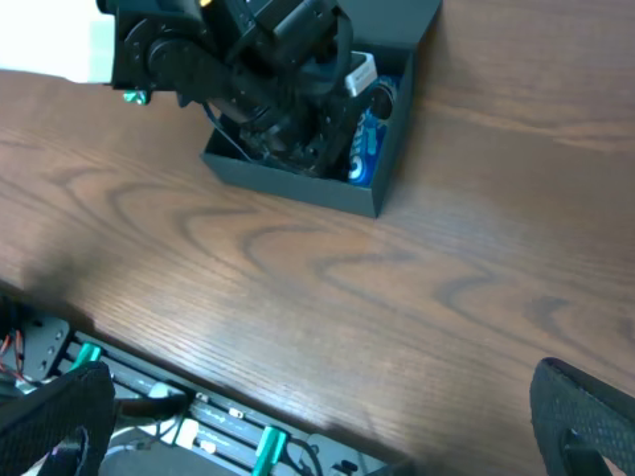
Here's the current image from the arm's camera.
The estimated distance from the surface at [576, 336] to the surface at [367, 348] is 20.5 centimetres.
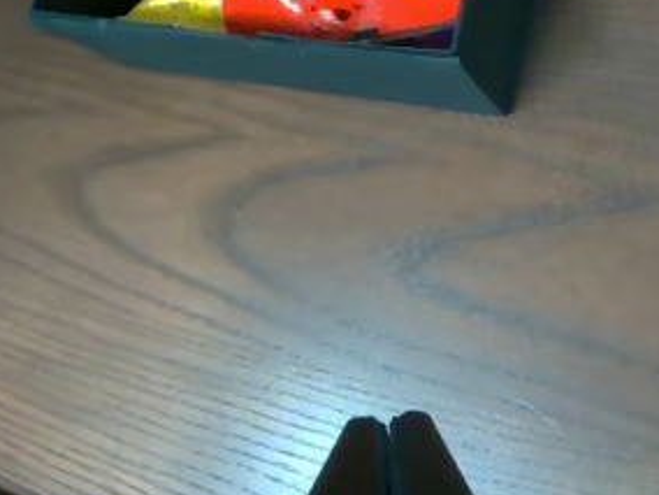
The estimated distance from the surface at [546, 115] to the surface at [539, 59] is 2.5 centimetres.
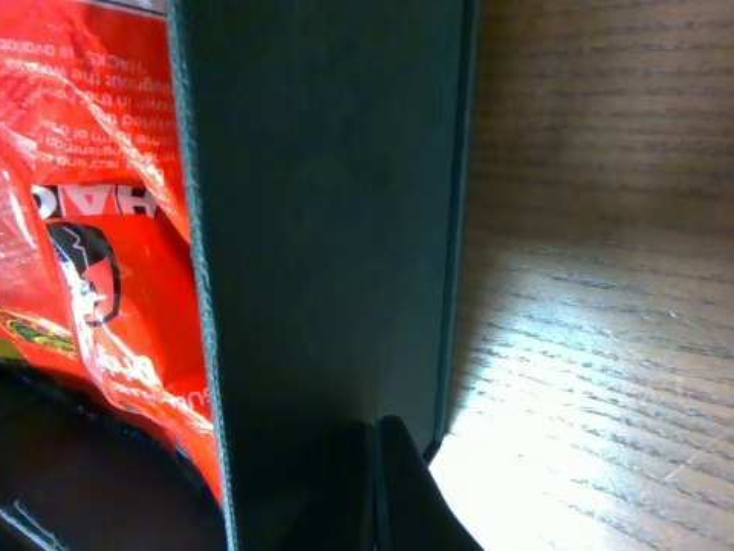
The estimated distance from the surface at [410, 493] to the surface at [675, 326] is 7.5 centimetres.
